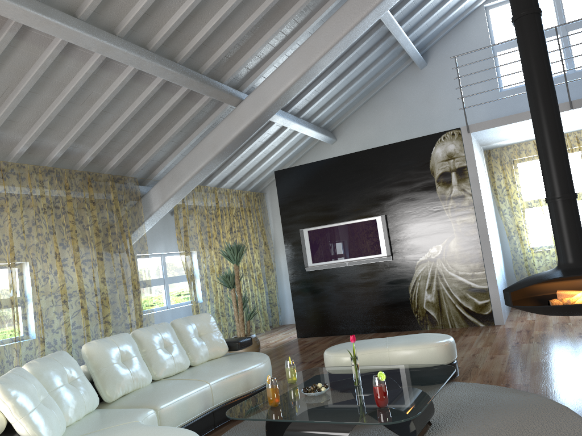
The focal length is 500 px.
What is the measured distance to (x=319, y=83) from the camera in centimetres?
745

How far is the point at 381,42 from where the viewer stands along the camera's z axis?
24.5 ft

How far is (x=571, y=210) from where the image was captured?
165 inches

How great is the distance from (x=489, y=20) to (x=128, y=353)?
759 centimetres

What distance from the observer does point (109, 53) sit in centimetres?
448

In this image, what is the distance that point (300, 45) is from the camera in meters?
5.96

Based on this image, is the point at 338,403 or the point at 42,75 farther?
the point at 42,75

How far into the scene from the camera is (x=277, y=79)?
6.08 metres

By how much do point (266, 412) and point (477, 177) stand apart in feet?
15.5

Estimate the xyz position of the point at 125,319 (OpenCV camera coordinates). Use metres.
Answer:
(-3.60, 2.22, 10.95)

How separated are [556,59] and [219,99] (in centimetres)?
533

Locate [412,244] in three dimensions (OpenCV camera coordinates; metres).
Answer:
(1.67, 0.36, 6.91)

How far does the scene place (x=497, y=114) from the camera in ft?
26.3

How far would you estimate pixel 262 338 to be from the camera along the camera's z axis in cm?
817

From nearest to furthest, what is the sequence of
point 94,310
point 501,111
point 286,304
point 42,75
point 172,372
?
point 172,372, point 42,75, point 501,111, point 286,304, point 94,310

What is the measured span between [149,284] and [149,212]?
16.9 feet

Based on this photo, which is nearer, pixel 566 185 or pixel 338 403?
pixel 338 403

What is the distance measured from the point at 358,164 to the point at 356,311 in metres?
2.13

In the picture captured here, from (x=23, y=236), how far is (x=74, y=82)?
5848mm

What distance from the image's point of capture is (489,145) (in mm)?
7657

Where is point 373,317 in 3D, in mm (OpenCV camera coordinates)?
(1164, 1414, 7144)

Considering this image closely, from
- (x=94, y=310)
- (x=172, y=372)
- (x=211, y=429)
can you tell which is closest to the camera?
(x=211, y=429)

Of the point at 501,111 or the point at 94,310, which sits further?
the point at 94,310
